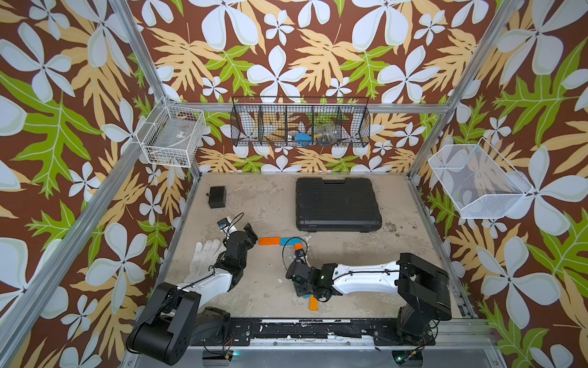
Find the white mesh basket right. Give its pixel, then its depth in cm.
(480, 183), 81.2 cm
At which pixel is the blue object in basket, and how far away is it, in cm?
(303, 139), 96.4 cm
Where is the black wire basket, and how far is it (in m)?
(260, 121), 0.978 m
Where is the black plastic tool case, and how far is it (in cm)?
(349, 204), 100.8 cm
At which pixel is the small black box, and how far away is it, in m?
(217, 195), 1.087 m
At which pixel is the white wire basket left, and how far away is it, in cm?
(170, 139), 86.1 cm
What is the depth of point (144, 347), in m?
0.41
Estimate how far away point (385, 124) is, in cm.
103.4
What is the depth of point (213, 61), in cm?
83.0
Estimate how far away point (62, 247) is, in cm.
51.0
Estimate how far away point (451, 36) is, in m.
0.77
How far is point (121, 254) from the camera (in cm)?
70.8
